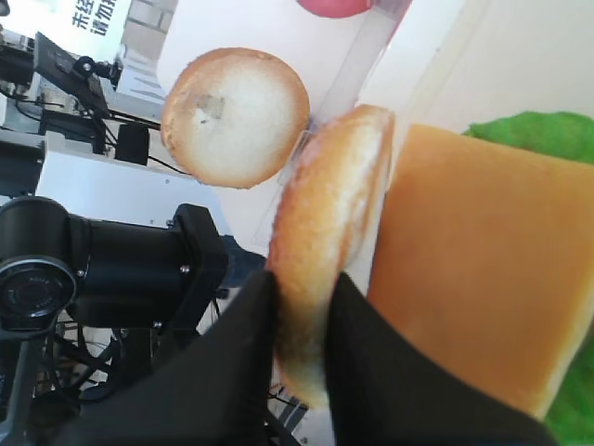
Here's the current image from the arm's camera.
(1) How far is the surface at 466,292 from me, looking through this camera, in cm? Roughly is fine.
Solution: Approximately 14 cm.
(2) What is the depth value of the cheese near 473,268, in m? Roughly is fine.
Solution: Depth: 0.14 m.
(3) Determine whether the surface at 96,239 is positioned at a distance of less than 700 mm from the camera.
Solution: Yes.
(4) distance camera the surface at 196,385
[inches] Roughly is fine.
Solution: 3 in or so.
